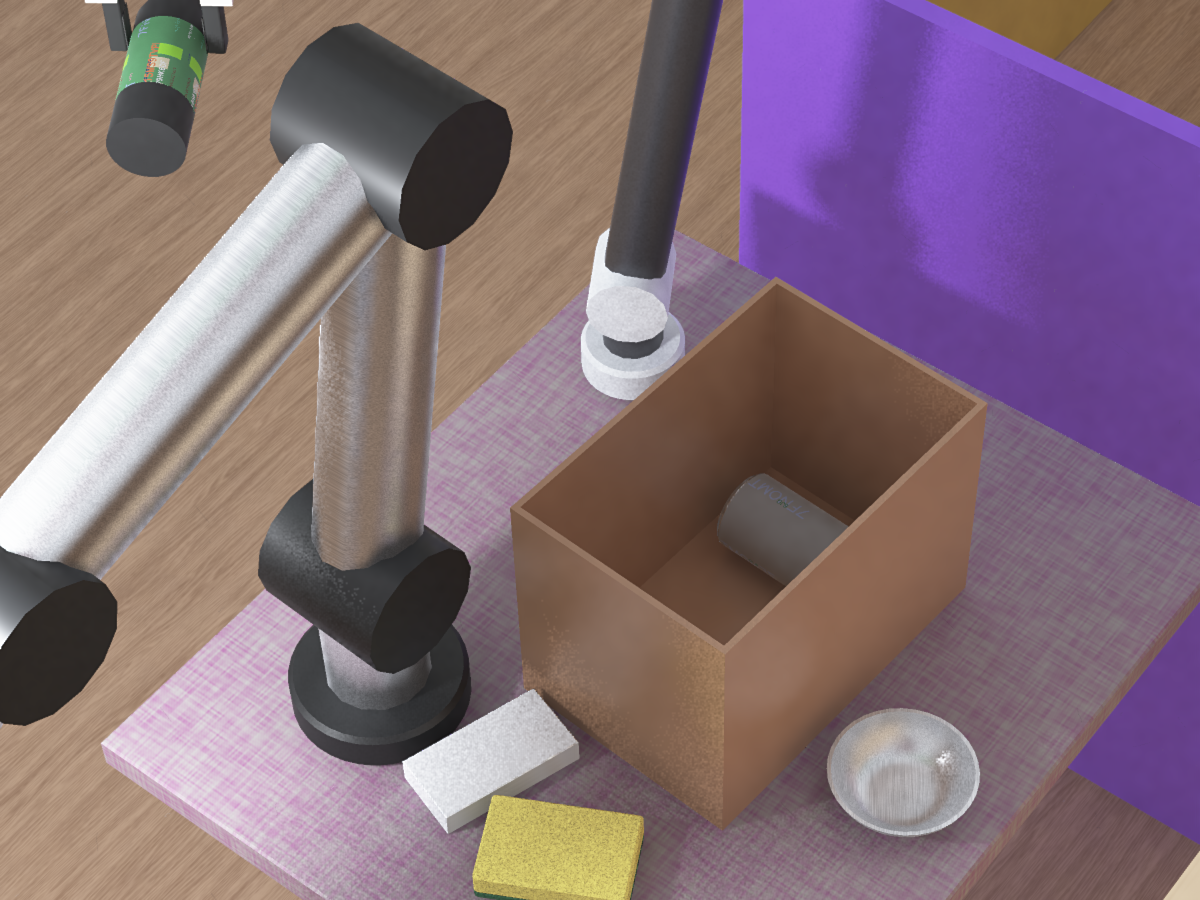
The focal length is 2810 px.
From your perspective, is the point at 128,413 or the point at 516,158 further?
the point at 516,158

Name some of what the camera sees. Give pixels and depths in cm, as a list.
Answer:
- sponge [556, 852]: 204.4 cm
- box [491, 760]: 210.3 cm

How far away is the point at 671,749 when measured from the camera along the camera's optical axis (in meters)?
2.061

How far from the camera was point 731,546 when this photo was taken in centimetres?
222.0

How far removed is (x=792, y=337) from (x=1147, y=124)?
344 millimetres

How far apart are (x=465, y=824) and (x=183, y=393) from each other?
496 mm

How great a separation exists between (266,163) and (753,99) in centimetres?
112.9

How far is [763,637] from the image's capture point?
6.414 feet

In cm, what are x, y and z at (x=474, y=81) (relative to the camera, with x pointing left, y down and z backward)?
(16.1, -47.4, -361.3)

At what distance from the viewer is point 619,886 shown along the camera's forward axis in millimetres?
2024

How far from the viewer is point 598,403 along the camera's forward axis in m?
2.362

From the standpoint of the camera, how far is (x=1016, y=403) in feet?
8.459

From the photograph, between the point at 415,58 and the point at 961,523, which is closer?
the point at 415,58

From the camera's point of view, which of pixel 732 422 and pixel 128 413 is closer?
pixel 128 413

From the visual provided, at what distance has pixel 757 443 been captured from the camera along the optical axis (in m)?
2.265

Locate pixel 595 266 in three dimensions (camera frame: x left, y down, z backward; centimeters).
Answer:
(0.4, -15.1, -230.5)

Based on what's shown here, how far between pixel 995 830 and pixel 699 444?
1.222ft

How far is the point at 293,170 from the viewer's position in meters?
1.770
